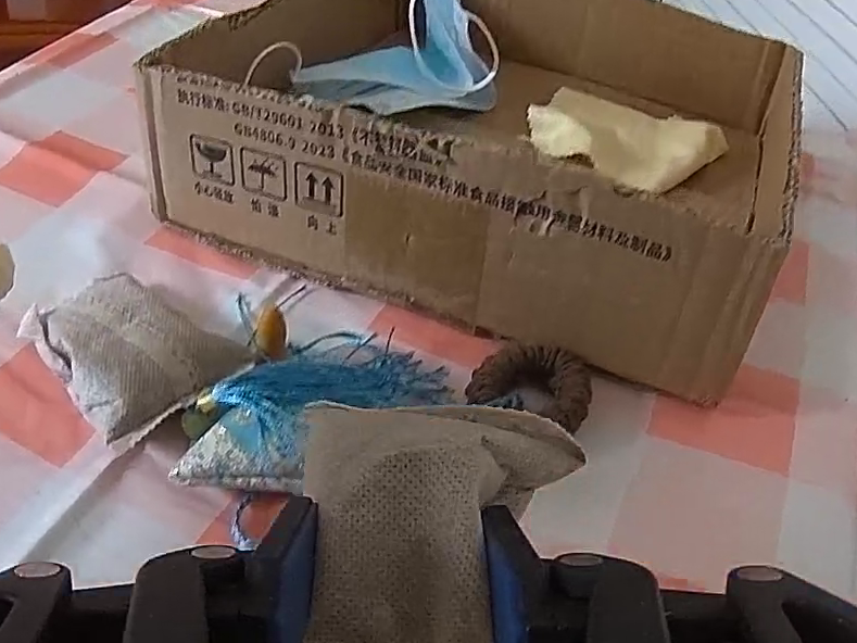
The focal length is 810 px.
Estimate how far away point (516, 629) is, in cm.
9.4
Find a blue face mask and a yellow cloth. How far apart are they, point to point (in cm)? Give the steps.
Blue face mask: at (436, 71), depth ≈ 41.2 cm
Yellow cloth: at (634, 149), depth ≈ 39.6 cm
Gap in the image plane ≈ 11.0 cm
Depth gap = 41.2 - 39.6 = 1.6 cm
Total distance = sqrt(gap in the image plane^2 + depth gap^2) = sqrt(11.0^2 + 1.6^2) = 11.1 cm
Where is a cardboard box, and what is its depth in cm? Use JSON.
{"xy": [441, 213], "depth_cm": 28.2}
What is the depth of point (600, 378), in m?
0.299
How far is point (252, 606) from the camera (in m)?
0.091
